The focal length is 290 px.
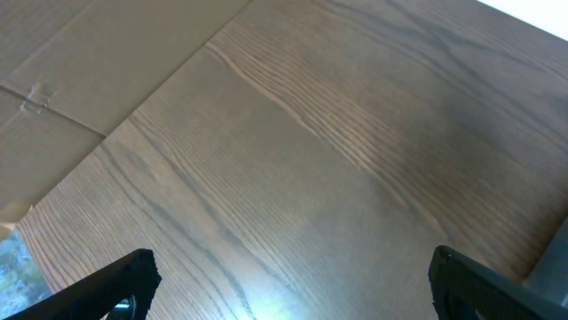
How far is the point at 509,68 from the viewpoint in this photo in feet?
1.395

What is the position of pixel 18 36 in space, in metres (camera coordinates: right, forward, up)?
(-0.327, 0.349, 0.152)

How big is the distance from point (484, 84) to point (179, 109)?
488 mm

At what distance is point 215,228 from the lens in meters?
0.425

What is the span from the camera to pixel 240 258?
0.405m

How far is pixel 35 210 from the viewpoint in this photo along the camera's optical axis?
49.3 cm

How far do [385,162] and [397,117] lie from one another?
0.239 feet

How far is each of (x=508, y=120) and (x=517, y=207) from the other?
123 mm

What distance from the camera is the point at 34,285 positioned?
0.479m

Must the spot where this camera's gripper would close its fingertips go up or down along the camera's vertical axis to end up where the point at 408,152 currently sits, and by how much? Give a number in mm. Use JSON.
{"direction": "up", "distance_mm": 45}

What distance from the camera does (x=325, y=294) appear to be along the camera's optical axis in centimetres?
37.1

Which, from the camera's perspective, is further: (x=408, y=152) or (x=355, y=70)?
(x=355, y=70)

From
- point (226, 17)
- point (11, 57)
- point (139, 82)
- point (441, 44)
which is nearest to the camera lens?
point (11, 57)

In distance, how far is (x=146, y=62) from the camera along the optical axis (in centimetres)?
49.2

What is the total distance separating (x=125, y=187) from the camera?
0.475 meters

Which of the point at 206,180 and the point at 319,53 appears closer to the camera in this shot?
the point at 206,180

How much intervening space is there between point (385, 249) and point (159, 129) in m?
0.409

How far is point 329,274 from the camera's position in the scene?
0.378m

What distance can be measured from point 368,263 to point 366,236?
1.37 inches

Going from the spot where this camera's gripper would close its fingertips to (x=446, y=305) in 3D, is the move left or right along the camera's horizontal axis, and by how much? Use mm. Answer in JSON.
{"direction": "right", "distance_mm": 47}

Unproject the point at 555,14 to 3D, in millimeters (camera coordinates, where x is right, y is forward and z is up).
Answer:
(394, 420, 214)

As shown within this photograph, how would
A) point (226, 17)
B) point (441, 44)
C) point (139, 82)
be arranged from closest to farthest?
point (441, 44), point (139, 82), point (226, 17)

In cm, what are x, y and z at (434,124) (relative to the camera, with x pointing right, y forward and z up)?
(21.6, 41.8, 5.3)

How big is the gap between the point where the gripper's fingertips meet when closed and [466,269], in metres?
0.053

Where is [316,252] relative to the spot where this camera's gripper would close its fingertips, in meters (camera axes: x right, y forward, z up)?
(0.042, 0.295, -0.090)

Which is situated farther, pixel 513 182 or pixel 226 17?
pixel 226 17

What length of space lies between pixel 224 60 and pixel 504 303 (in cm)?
53.3
